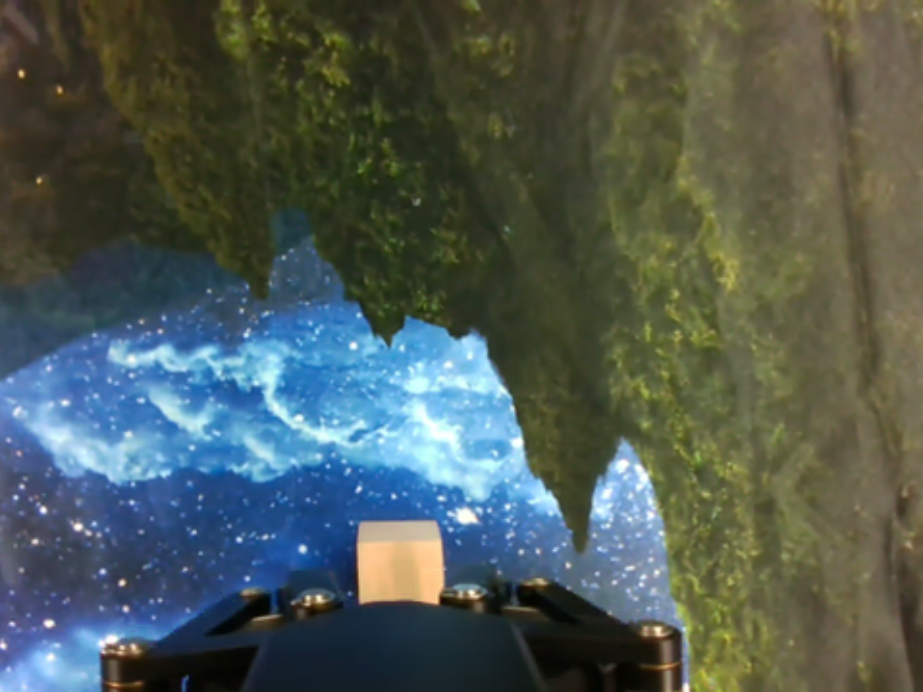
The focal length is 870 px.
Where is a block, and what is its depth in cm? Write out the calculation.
Location: (399, 559)
Opposite edges: (357, 562), (444, 562)
Size in pixels = 444 - 357 = 87 px
True size ~ 3.0 cm
Distance from the camera = focal length * true size / size in pixels = 870 * 3.0 / 87 = 30.0 cm
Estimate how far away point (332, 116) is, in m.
0.321
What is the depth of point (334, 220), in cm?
32.3
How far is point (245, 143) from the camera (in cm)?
32.1
